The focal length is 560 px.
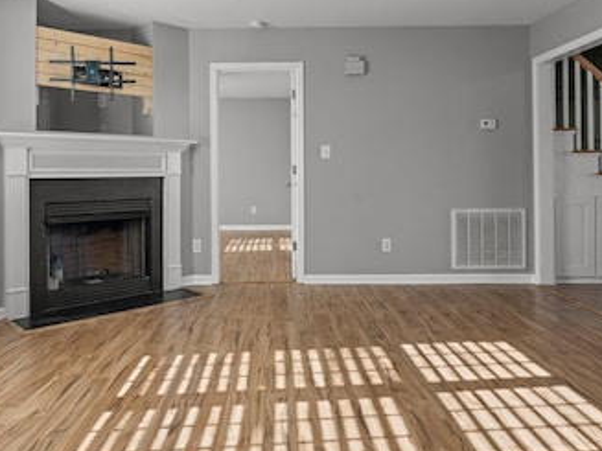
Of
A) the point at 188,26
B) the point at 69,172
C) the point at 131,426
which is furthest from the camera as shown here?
the point at 188,26

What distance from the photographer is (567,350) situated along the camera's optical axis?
3.35 m

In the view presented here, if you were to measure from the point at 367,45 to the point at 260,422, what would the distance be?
374cm

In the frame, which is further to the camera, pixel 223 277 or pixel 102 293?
pixel 223 277

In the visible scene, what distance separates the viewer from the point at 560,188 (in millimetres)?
5224

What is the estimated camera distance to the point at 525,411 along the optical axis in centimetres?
250

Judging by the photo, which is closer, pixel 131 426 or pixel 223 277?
pixel 131 426

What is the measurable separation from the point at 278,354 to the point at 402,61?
3095mm

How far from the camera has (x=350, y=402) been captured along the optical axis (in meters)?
2.55

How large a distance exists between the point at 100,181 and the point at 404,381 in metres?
2.79

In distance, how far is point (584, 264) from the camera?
5.31 m

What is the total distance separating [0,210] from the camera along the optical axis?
380 centimetres

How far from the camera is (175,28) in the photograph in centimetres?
482

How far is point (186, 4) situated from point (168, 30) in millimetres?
647

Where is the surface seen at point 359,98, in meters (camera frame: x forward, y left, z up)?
(5.09, -0.53, 1.18)

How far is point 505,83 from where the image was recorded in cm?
514

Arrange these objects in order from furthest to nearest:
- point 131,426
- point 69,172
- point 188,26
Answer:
point 188,26 > point 69,172 > point 131,426

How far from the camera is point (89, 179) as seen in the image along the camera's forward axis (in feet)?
13.9

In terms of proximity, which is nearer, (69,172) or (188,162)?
(69,172)

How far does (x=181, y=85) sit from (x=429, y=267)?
2.80 m

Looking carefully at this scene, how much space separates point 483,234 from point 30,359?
3863 millimetres

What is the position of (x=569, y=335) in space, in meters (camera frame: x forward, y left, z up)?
(3.64, -1.66, -0.67)

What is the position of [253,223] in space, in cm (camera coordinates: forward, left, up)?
(927, 81, 6)
